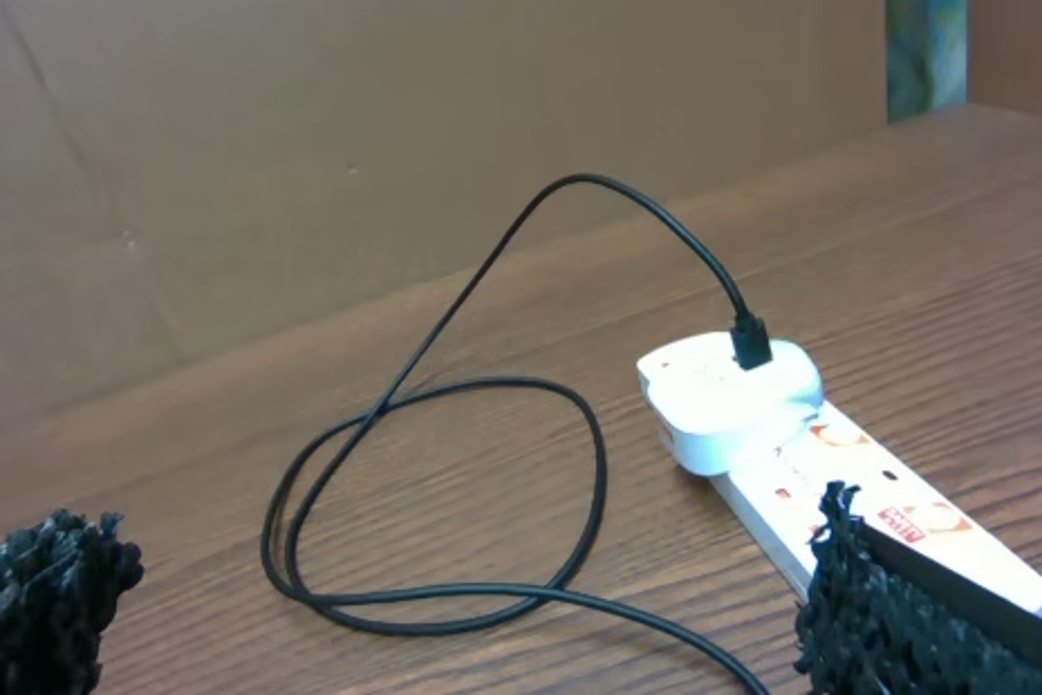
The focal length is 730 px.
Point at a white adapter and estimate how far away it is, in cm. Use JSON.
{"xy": [731, 402], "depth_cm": 30.1}
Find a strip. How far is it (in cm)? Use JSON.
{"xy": [913, 523], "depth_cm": 25.9}
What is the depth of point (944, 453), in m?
0.313
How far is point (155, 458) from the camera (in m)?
0.505
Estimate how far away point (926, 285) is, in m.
0.421
